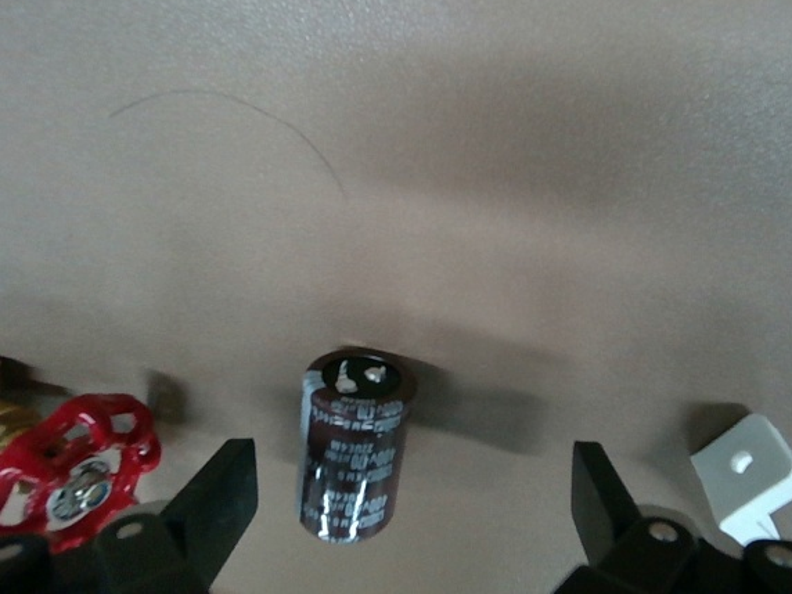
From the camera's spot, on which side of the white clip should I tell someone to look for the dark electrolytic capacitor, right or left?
Left

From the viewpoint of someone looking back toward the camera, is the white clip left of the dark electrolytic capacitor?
Yes

